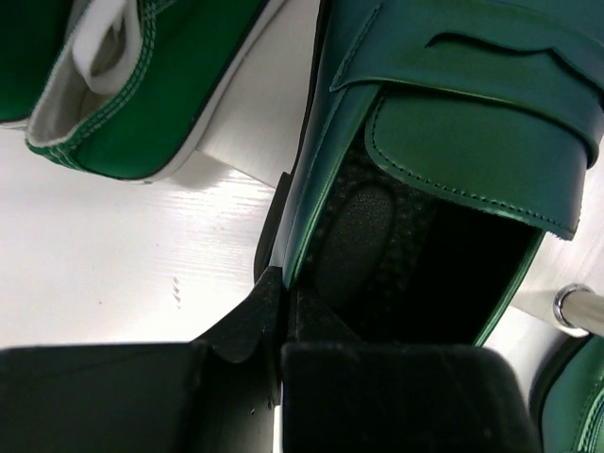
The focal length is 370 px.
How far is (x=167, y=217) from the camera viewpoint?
0.297 m

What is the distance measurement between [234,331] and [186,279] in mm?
236

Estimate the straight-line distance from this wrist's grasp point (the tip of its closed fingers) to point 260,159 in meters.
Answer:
0.107

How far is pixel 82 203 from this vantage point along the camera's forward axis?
11.57 inches

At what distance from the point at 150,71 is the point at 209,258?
157 mm

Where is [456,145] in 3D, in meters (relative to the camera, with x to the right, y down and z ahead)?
(0.043, -0.024, 0.104)

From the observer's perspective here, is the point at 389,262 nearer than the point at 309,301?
No

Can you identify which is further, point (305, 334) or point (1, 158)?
point (1, 158)

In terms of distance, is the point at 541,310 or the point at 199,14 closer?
the point at 199,14

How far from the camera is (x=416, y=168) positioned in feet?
0.341

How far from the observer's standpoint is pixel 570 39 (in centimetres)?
10.8

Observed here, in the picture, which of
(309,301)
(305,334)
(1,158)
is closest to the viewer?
(305,334)

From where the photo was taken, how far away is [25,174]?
291mm

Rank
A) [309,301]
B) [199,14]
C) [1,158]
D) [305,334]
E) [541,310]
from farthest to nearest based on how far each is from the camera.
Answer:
[1,158]
[541,310]
[199,14]
[309,301]
[305,334]

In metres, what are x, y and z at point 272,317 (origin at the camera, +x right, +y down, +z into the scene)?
(-0.008, 0.021, 0.090)

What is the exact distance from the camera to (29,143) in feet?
0.505

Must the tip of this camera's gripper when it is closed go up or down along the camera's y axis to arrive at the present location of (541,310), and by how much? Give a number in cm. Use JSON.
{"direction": "down", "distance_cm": 3.7}

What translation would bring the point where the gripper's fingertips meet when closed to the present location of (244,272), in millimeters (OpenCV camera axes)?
(-43, 17, 153)

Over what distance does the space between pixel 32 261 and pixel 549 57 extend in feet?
1.170

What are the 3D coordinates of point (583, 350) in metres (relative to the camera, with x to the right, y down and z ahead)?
(0.221, 0.094, 0.289)

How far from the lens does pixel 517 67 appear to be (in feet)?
0.346

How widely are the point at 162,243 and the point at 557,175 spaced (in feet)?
0.889

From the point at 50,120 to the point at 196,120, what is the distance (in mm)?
70

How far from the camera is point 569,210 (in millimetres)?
106

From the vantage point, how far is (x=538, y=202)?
102 mm

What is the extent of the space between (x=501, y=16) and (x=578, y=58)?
0.026m

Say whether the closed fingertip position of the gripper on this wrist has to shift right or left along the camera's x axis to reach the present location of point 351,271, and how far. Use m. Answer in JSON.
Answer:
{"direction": "right", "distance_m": 0.029}
